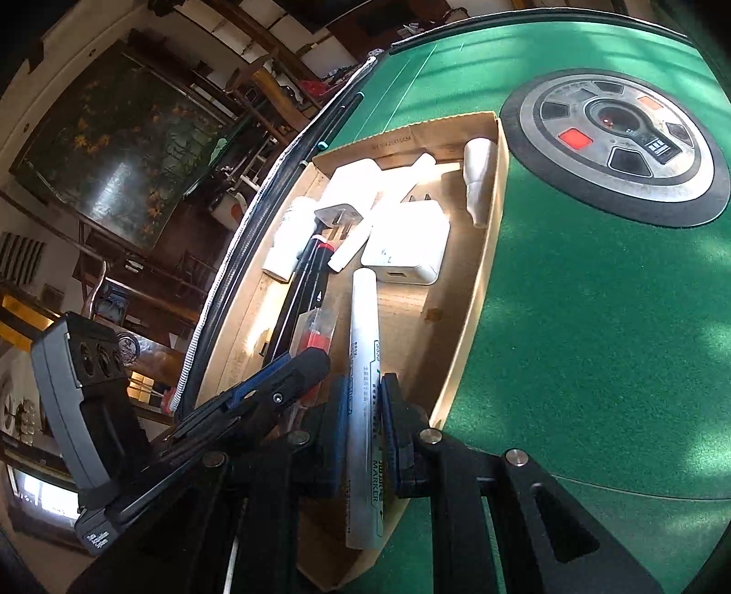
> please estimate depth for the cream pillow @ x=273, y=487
cream pillow not visible
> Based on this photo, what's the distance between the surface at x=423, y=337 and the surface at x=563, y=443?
98 mm
